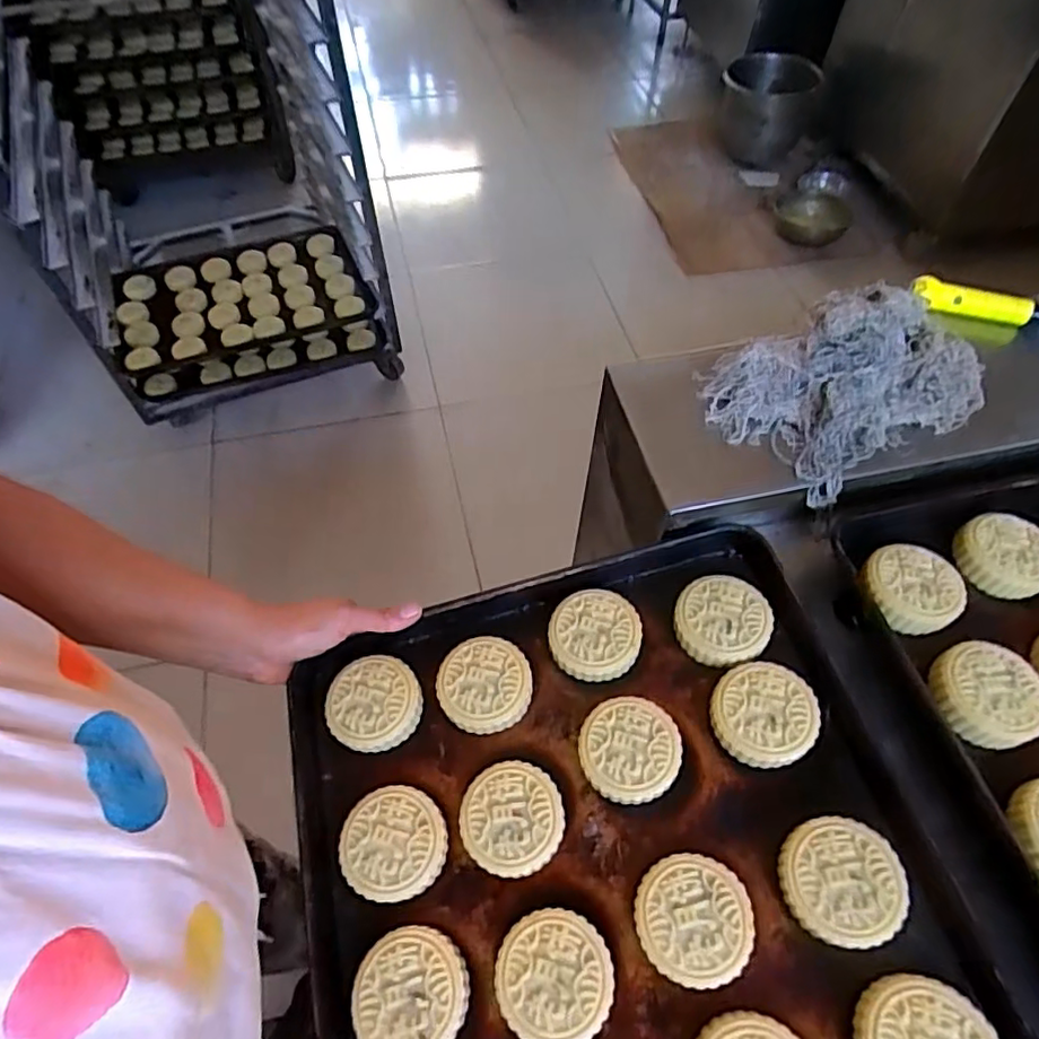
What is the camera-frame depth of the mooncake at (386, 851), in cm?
44.9
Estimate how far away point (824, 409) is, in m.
0.55
